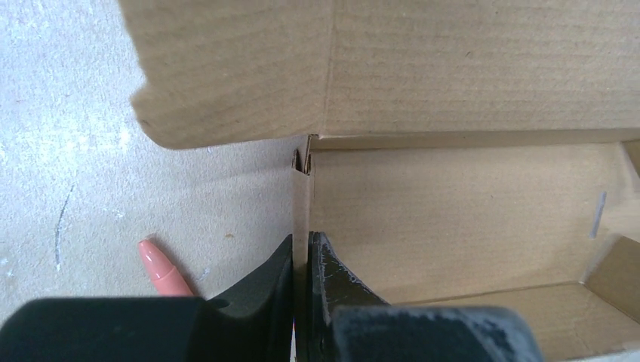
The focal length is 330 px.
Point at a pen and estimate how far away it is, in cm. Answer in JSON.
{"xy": [165, 277], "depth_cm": 13.7}
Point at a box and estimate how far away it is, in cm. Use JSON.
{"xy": [465, 99], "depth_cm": 10.3}
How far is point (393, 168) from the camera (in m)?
0.164
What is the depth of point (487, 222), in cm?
18.6
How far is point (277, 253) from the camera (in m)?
0.120
